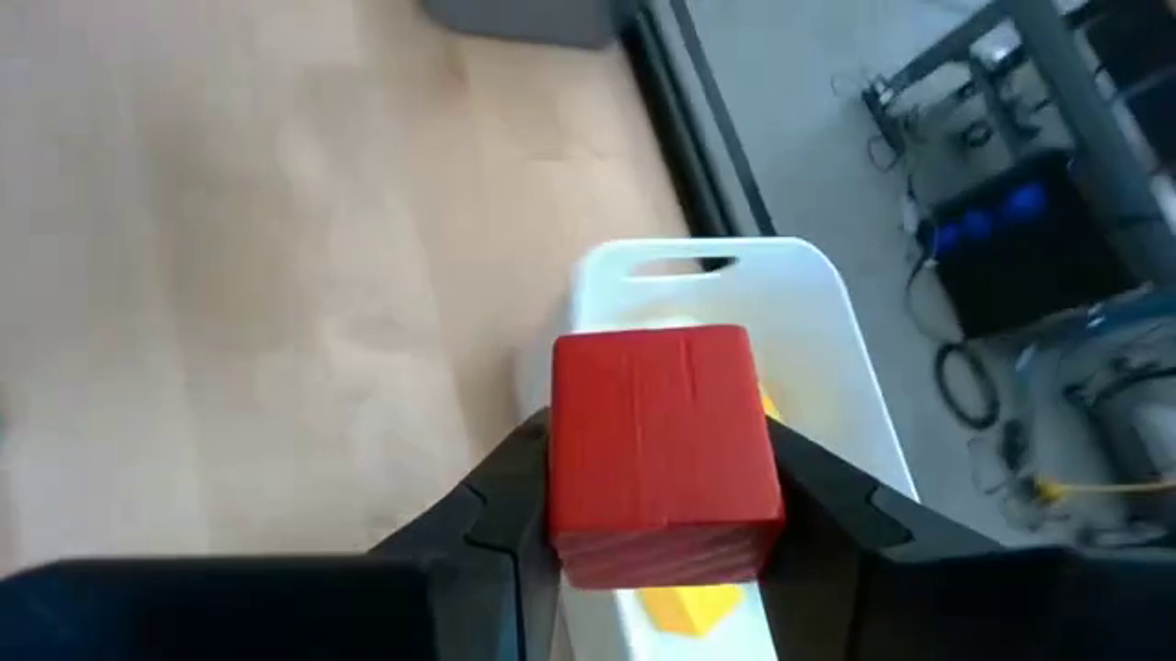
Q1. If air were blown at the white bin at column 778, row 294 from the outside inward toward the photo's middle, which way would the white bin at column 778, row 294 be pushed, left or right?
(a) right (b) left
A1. (b)

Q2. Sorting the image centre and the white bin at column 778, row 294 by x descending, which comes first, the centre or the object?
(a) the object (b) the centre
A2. (a)

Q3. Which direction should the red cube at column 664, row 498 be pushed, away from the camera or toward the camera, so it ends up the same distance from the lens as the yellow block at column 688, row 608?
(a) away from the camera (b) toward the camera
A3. (a)

